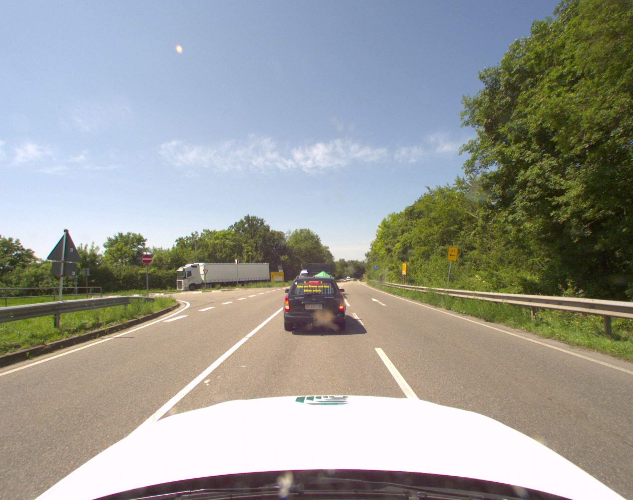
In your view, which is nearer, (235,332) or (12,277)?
(235,332)

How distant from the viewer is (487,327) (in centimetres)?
851

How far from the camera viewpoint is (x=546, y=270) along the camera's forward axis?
13.2 m

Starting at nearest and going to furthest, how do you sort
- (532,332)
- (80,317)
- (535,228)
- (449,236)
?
1. (532,332)
2. (80,317)
3. (535,228)
4. (449,236)

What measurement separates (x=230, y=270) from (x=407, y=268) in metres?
29.5

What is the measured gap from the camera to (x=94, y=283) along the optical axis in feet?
150

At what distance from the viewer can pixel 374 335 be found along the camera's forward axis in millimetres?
7733

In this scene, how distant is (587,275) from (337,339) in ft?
41.2

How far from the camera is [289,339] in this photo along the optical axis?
7.41 metres

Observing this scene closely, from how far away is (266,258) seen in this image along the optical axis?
2770 inches

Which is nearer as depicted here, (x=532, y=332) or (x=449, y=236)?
(x=532, y=332)

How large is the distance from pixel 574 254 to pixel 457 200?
1463 centimetres

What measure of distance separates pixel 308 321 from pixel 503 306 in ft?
19.0

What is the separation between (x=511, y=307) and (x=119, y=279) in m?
52.0

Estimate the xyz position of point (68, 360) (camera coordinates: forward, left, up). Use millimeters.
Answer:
(5785, 4545, -1998)

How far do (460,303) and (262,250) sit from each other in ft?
197

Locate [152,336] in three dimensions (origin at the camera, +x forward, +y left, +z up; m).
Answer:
(7.89, 4.06, -2.14)

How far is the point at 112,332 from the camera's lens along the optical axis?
344 inches

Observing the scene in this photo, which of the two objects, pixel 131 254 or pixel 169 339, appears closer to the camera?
pixel 169 339

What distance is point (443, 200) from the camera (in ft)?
79.8

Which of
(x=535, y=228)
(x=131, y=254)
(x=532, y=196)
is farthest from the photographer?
(x=131, y=254)

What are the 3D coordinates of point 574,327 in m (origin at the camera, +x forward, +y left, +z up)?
(7.75, -6.31, -1.87)

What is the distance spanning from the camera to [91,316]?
9942mm
